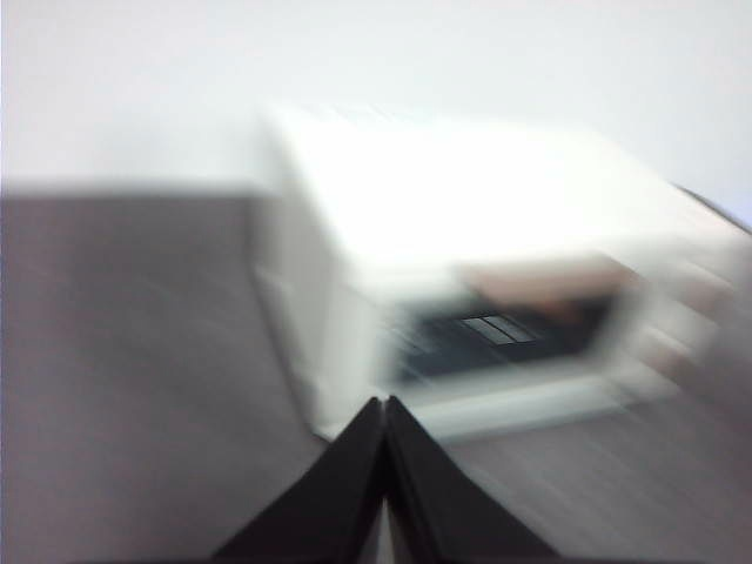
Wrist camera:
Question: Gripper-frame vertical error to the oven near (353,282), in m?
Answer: 0.044 m down

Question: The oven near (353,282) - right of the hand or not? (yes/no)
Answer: No

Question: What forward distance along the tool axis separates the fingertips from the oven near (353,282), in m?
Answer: 0.203 m

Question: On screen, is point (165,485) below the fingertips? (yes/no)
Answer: Yes

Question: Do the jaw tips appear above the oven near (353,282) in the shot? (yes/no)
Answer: No

